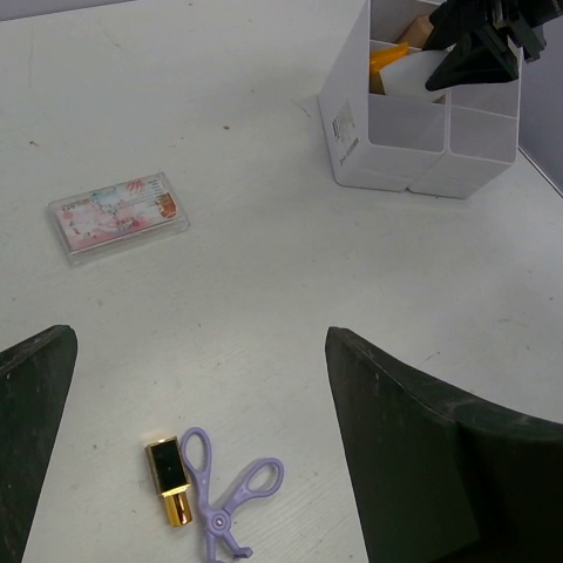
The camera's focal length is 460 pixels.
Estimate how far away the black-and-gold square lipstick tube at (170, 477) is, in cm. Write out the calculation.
Actual span ≈ 6.0 cm
Edge pixels: (160, 441), (183, 524)
Span in pixels = √((183 − 160)² + (524 − 441)²) = 86 px
Distance from the camera = focal length × actual span ÷ span in pixels = 460 × 6.0 ÷ 86 = 32.1 cm
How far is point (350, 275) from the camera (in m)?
0.475
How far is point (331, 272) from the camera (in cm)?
47.1
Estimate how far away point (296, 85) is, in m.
0.578
